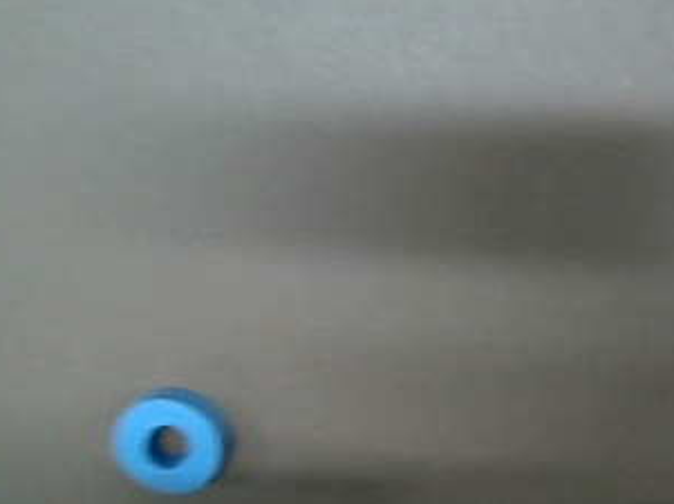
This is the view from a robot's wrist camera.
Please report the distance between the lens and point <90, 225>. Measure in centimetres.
21.1
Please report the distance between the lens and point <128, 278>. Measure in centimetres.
21.2
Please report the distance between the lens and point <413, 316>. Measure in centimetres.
20.2
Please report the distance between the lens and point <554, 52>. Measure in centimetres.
18.2
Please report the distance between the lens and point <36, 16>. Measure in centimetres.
20.1
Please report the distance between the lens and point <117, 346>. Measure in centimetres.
21.7
